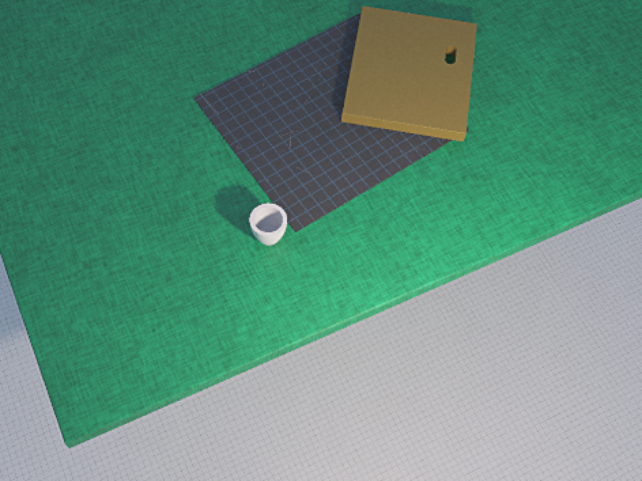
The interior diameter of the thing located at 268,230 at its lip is 37 mm.
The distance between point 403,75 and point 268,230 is 306 mm.
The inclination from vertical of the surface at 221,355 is 90 degrees.
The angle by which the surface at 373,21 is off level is 0 degrees.
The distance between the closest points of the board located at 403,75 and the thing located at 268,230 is 181 mm.
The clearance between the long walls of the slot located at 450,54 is 15 mm.
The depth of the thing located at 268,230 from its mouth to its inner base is 37 mm.
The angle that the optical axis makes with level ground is 63 degrees.
